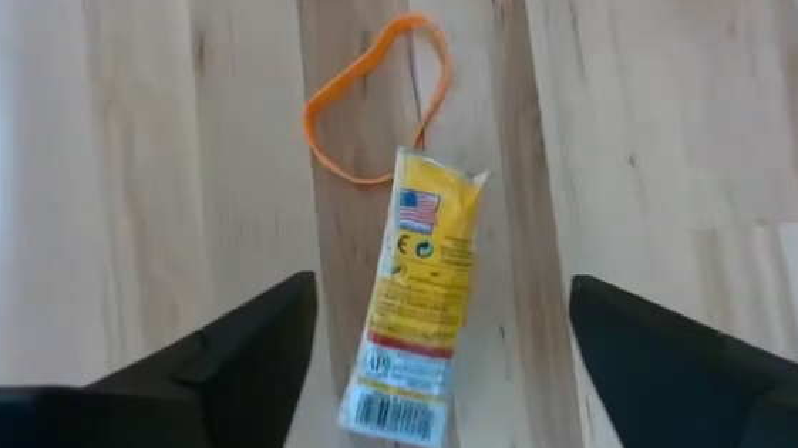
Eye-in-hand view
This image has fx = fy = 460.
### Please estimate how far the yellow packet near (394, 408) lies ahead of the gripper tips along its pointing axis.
~2.4 cm

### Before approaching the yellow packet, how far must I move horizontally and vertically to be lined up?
left by 1.3 cm, down by 5.3 cm

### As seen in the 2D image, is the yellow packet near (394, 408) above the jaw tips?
no

